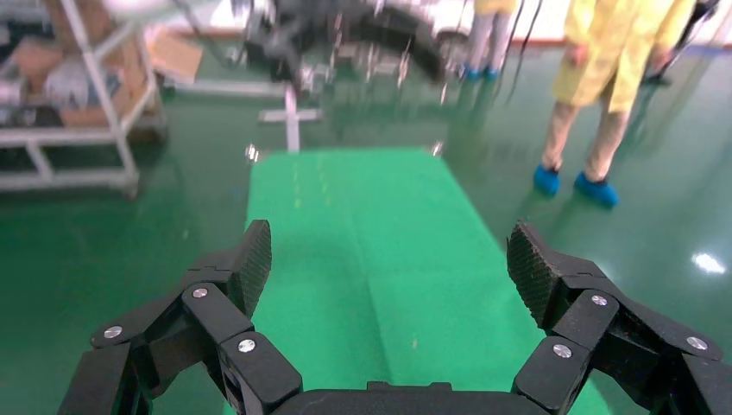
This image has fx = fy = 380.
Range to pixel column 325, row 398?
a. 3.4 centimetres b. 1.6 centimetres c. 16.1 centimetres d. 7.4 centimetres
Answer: d
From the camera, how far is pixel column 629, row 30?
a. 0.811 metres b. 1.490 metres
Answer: b
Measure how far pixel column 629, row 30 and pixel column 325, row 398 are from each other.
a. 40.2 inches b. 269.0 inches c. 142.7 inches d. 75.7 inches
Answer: d
